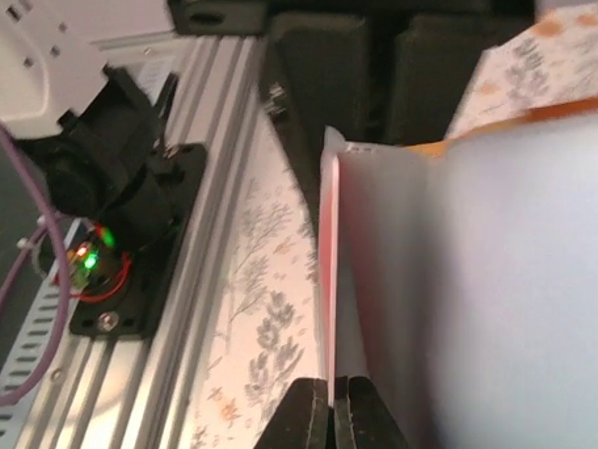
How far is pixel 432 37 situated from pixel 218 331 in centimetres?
32.8

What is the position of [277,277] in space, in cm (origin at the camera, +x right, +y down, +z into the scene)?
(-1.6, 4.0, 43.5)

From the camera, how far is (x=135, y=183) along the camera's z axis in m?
0.43

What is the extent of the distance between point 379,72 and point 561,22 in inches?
19.21

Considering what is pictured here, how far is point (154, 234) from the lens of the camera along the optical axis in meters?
0.46

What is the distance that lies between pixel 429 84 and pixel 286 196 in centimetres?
35.3

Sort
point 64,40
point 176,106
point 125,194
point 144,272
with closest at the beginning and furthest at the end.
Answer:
point 64,40 < point 125,194 < point 144,272 < point 176,106

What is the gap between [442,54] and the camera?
0.13 metres

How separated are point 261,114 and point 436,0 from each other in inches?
17.39

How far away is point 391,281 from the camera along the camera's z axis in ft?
0.34

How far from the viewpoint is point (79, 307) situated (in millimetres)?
446

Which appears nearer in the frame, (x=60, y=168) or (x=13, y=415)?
(x=60, y=168)

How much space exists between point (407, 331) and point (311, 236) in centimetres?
34.9

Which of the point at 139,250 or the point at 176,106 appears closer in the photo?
the point at 139,250

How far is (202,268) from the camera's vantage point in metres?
0.46

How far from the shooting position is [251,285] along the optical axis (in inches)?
17.21

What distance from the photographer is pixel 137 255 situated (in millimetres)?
465

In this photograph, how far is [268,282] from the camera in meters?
0.43

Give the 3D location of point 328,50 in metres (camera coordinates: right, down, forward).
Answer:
(0.007, -0.039, 0.126)

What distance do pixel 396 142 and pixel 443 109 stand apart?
1.4cm

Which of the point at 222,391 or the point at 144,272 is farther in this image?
the point at 144,272

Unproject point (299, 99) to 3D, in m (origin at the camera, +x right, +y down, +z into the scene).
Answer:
(0.000, -0.029, 0.130)

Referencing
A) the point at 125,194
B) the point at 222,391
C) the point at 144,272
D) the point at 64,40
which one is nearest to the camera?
the point at 64,40
